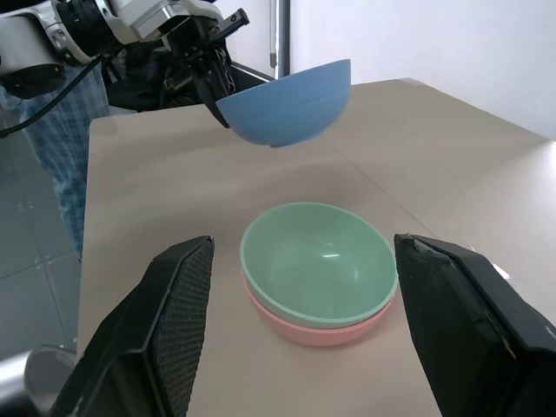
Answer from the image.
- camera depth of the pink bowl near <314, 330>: 0.256 m
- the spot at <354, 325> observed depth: 0.255 m
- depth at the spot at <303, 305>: 0.315 m
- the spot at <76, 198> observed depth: 0.961 m
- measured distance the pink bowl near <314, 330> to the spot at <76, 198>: 0.927 m
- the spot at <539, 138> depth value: 0.634 m
